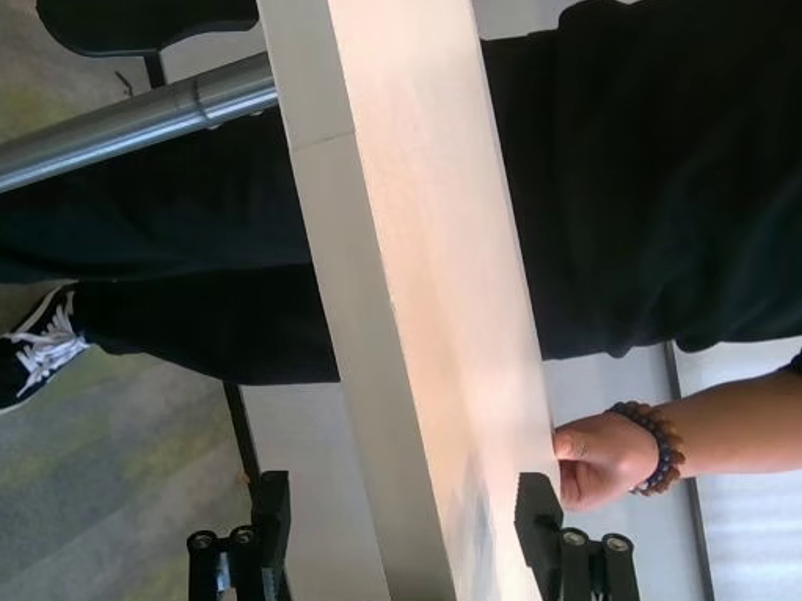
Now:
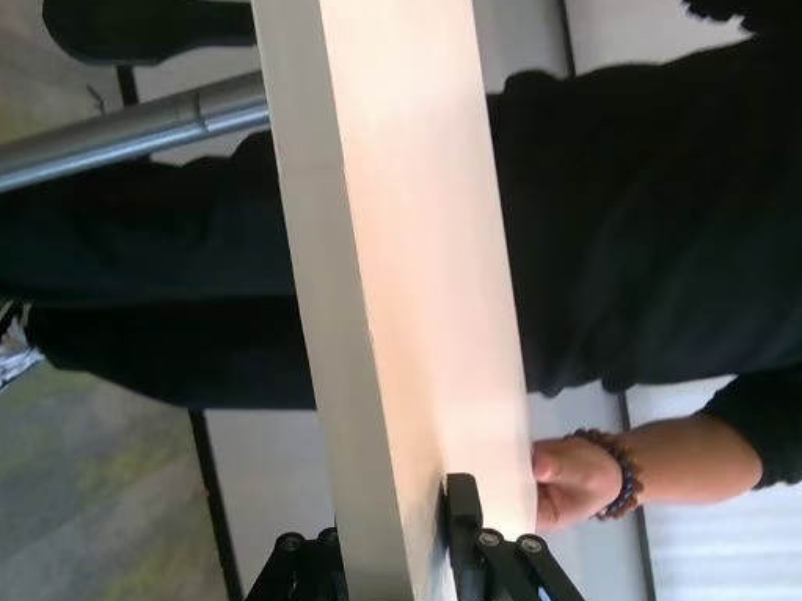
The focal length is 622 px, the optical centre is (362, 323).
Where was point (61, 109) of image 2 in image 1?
[92, 95]
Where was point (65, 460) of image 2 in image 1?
[111, 449]
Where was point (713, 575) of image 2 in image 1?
[771, 550]
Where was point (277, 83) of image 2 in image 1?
moved
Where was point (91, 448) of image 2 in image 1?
[136, 436]
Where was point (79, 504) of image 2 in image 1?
[126, 492]
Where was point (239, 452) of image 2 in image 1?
[279, 437]
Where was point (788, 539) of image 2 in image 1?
out of view
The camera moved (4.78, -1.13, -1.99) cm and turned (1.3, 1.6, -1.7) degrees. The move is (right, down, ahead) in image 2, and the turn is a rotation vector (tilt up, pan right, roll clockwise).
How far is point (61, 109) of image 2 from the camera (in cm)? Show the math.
Same point in image 1: (92, 95)
Lens distortion: small
Corrected for the turn = (92, 95) rotated by (-1.3, -1.6, 1.7) degrees = (80, 100)
Parallax in x = 80 - 61 = 19 px
Pixels from centre = 80 - 362 = -282 px
Depth = (focal length * move right - pixels from centre * move ahead) / parallax = (622 * 4.78 - (-282) * (-1.99)) / 19 = (2973.16 - 561.18) / 19 = 2411.98 / 19 = 126.9 cm
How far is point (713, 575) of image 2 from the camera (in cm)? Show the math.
Same point in image 1: (771, 550)
Lens distortion: small
Corrected for the turn = (771, 550) rotated by (-1.3, -1.6, 1.7) degrees = (743, 574)
Parallax in x = 743 - 713 = 30 px
Pixels from centre = 743 - 362 = 381 px
Depth = (focal length * move right - pixels from centre * move ahead) / parallax = (622 * 4.78 - 381 * (-1.99)) / 30 = (2973.16 - (-758.19)) / 30 = 3731.35 / 30 = 124.4 cm
